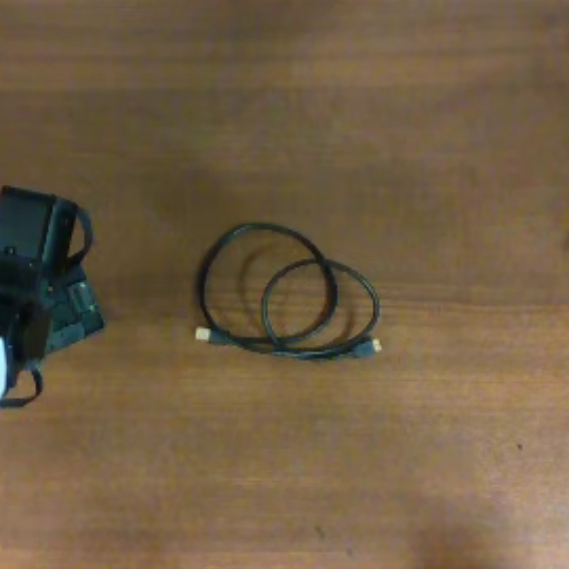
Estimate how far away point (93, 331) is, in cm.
81.3
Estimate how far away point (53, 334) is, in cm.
78.8
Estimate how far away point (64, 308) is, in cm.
79.0
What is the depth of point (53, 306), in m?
0.789
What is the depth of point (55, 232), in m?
0.689
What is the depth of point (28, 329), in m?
0.609
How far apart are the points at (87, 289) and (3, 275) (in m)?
0.156
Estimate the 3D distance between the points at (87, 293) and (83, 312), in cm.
1.6
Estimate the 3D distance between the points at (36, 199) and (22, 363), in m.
0.116
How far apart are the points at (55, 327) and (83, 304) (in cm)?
3.6
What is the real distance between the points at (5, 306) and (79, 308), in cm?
21.3
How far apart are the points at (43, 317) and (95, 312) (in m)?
0.181
